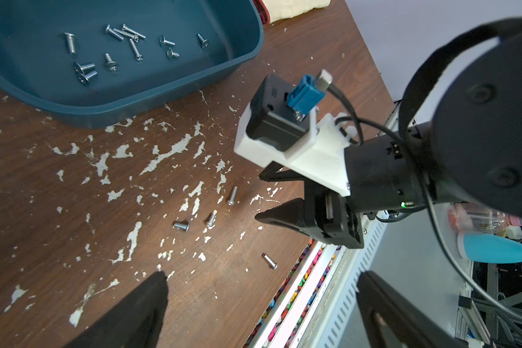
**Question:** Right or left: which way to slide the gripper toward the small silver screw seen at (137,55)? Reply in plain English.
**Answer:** Left, no doubt.

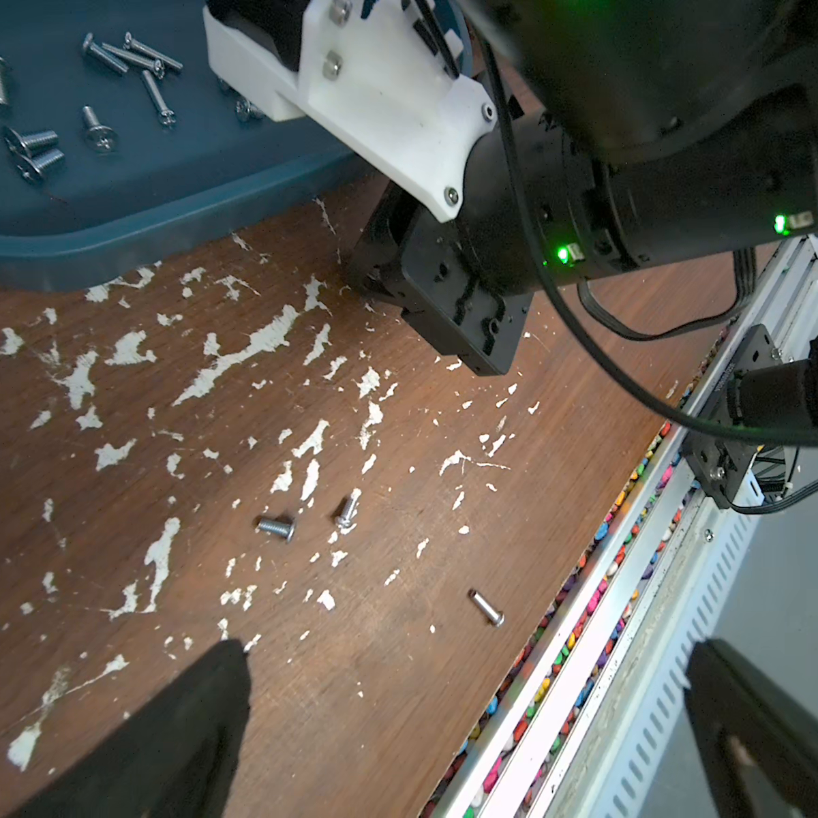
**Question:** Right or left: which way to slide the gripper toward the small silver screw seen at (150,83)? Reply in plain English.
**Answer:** Left, no doubt.

